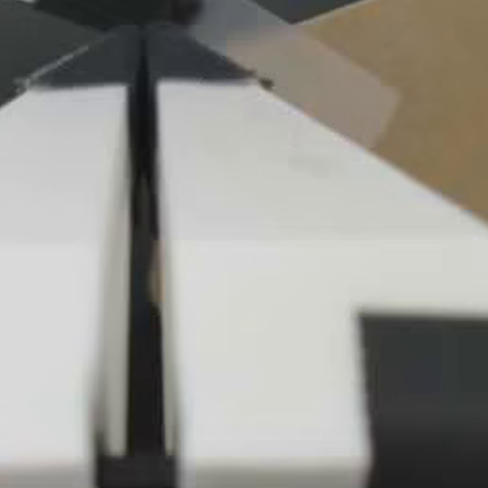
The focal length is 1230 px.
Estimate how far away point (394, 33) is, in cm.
24.8
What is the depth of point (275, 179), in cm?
7.8
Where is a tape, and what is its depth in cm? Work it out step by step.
Position in the image: (298, 58)
Edges: (202, 7), (389, 124)
Size in pixels = √((389 - 202)² + (124 - 7)²) = 221 px
True size ≈ 4.2 cm
Depth = focal length × true size / size in pixels = 1230 × 4.2 / 221 = 23.4 cm
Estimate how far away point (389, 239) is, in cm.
6.7
